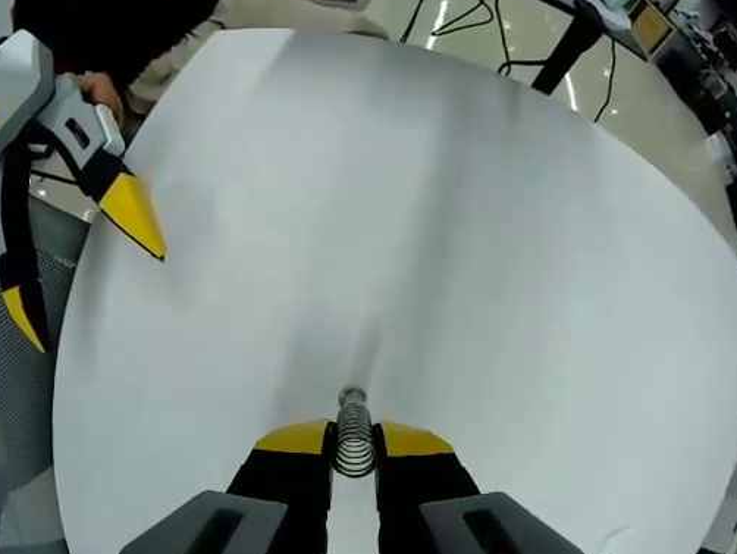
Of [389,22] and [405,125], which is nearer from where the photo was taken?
[405,125]

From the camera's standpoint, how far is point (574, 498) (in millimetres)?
175

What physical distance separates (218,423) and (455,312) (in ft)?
0.577

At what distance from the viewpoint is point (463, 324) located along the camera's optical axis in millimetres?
200

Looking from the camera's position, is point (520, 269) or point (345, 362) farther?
point (520, 269)

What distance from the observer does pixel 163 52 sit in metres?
0.394

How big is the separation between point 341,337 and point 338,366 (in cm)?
1.9

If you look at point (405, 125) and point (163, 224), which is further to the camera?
point (405, 125)

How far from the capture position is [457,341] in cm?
19.7

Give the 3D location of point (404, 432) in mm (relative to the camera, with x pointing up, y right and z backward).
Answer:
(-53, 13, -97)

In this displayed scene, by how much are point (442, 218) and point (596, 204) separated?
173 mm

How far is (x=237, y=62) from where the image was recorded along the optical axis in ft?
0.794

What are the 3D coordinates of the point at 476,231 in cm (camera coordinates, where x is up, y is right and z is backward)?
(3.3, 7.9, -21.6)

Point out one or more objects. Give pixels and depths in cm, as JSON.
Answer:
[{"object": "small coil spring", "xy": [356, 448], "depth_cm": 9.7}]

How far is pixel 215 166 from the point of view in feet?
0.697

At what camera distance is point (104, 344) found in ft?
0.570

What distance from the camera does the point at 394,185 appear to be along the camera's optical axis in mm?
218

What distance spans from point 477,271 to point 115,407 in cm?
29.2
